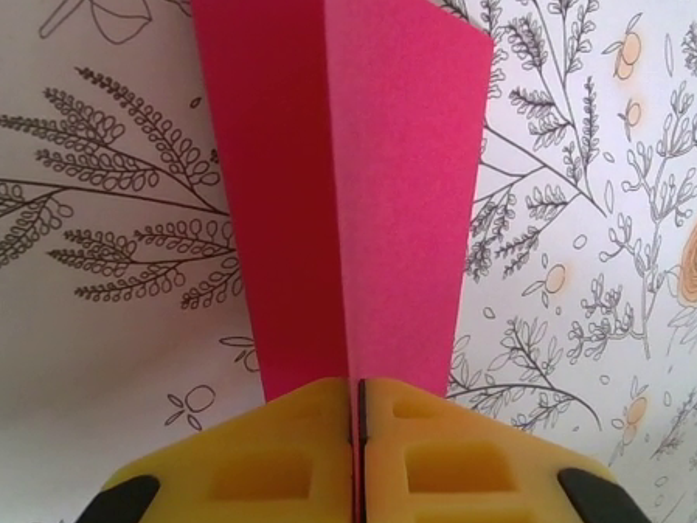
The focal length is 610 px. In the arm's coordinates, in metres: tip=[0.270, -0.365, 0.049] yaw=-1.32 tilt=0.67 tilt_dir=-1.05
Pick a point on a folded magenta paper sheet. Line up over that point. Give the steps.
Folded magenta paper sheet: at (342, 152)
Spot straight below the gripper: (265, 331)
Gap right in the image ~ 0.018 m
Gap up in the image ~ 0.033 m
Image right, in the arm's axes = (cos(yaw), sin(yaw)) = (cos(-1.32), sin(-1.32)) = (0.248, -0.969)
Image up, in the arm's axes = (-sin(yaw), cos(yaw)) = (0.969, 0.248)
Move = gap right * image right + gap up * image up = 0.018 * (0.248, -0.969) + 0.033 * (0.969, 0.248) = (0.036, -0.009) m
Goal = tip + move = (0.270, -0.365) + (0.036, -0.009) = (0.306, -0.374) m
Distance to move = sqrt(0.036**2 + (-0.009)**2) = 0.037 m
Lined up before moving (within 0.02 m)? 0.037 >= 0.02, so no
